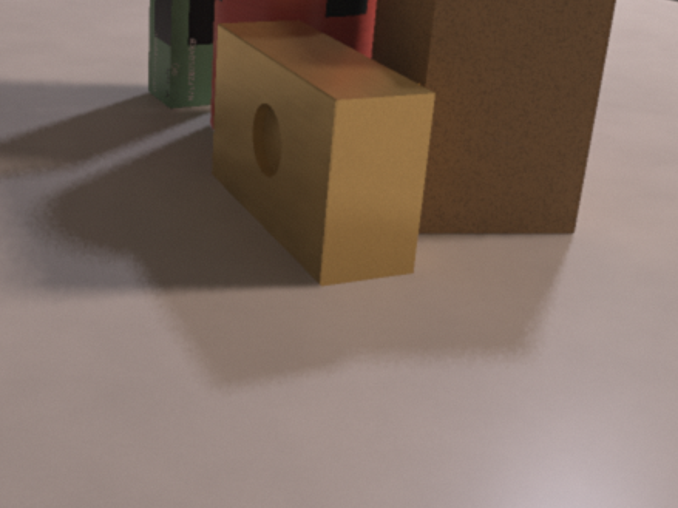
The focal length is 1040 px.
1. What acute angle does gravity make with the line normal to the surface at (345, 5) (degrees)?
90
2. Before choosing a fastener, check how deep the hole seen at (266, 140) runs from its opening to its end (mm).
4
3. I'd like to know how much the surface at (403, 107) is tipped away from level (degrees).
90
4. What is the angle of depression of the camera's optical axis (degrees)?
25
